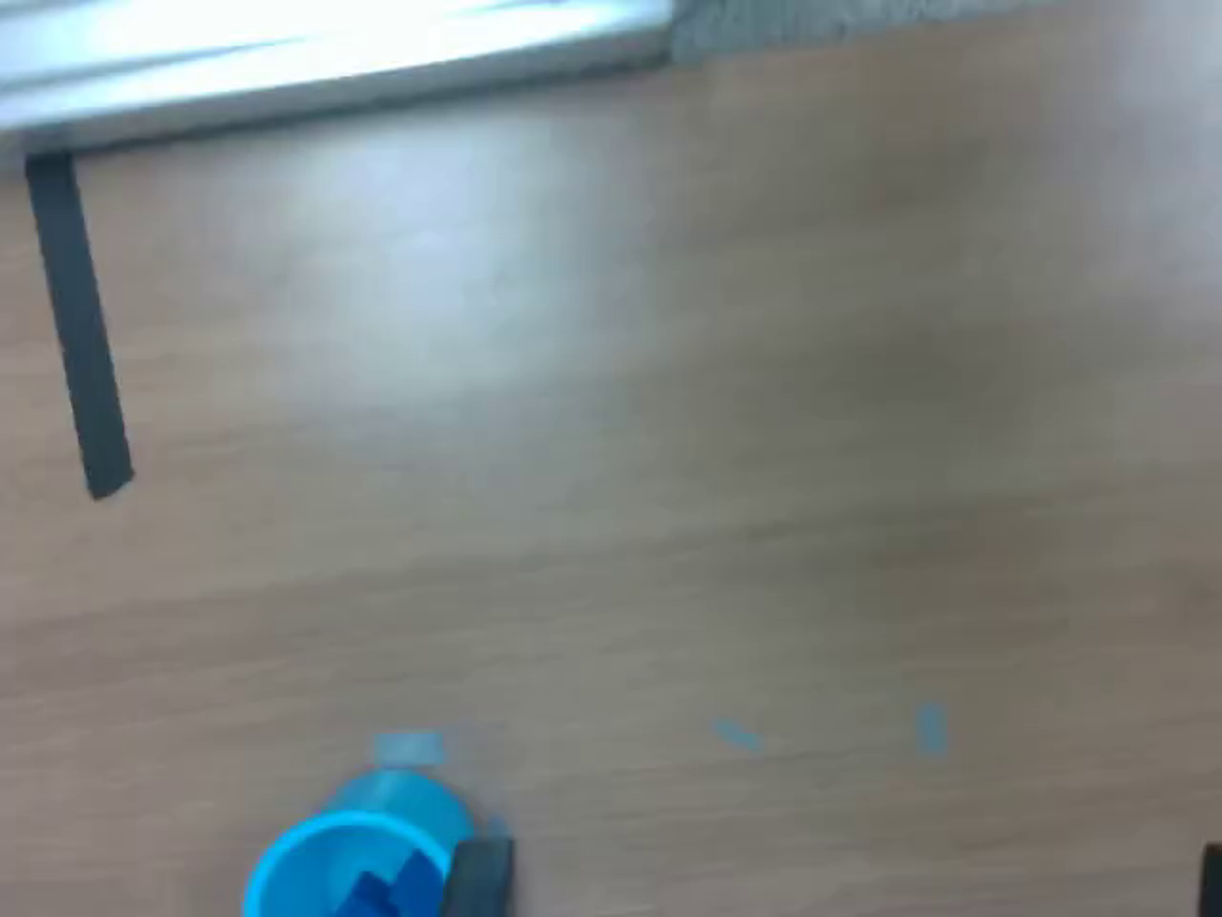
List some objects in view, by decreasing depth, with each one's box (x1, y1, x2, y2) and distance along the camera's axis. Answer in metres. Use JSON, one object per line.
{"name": "blue tape piece", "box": [372, 732, 445, 768], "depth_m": 0.575}
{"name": "blue tape piece", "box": [712, 718, 762, 753], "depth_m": 0.567}
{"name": "blue tape piece", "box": [916, 703, 949, 757], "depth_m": 0.562}
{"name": "black tape strip", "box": [25, 153, 134, 501], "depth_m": 0.552}
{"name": "blue plastic cup", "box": [242, 770, 474, 917], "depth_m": 0.509}
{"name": "silver metal bar", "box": [0, 0, 672, 159], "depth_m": 0.481}

